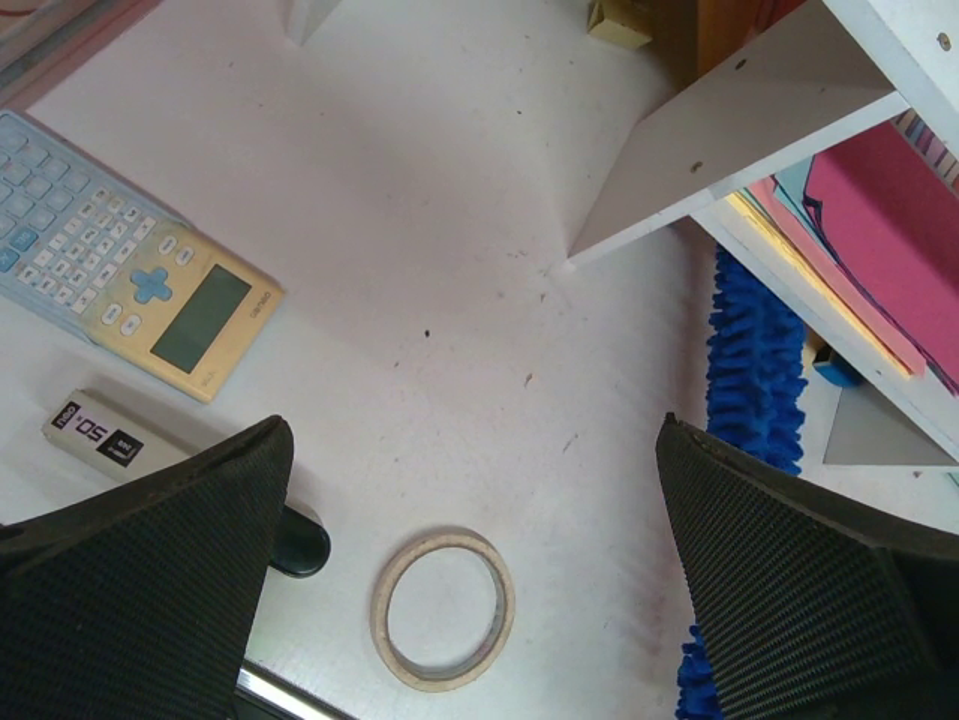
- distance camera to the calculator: 30.3 centimetres
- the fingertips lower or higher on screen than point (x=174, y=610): Higher
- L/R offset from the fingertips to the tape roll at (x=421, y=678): Left 3.3 centimetres
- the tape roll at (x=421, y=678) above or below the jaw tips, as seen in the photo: Below
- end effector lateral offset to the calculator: Left 19.2 centimetres
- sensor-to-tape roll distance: 35.0 centimetres
